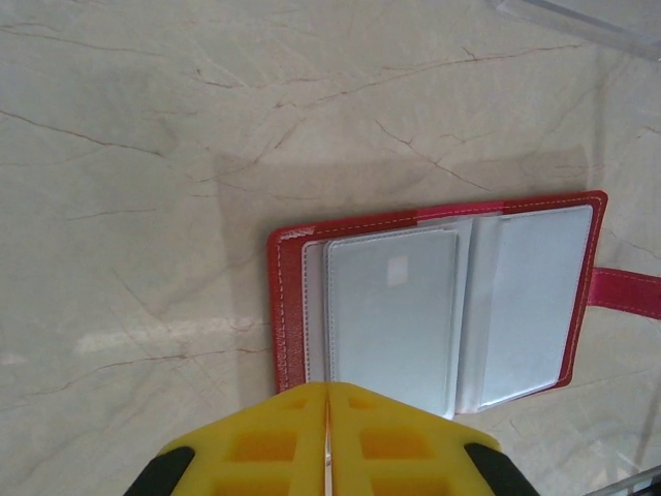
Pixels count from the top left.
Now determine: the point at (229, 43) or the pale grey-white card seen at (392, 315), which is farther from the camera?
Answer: the pale grey-white card seen at (392, 315)
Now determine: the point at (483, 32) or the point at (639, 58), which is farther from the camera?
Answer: the point at (639, 58)
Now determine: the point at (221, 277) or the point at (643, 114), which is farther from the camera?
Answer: the point at (643, 114)
